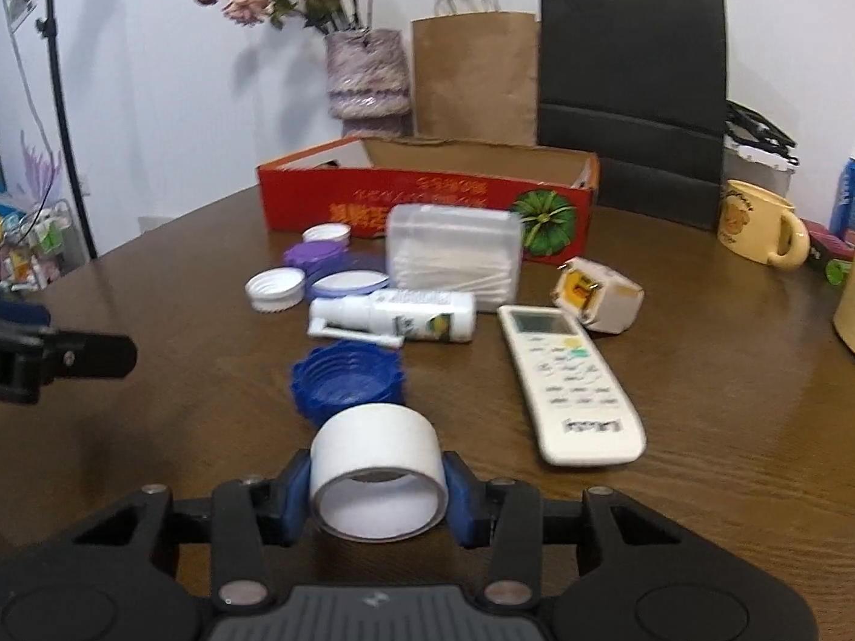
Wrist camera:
farthest of the white tape roll and the blue cap = blue cap
dist the white spray bottle at (395, 317) to the white remote at (574, 381) (centimeters) = 11
required jaw opening for the white tape roll (centimeters) = 4
range to the white remote (centimeters) = 20
camera range to the white spray bottle (centimeters) = 26
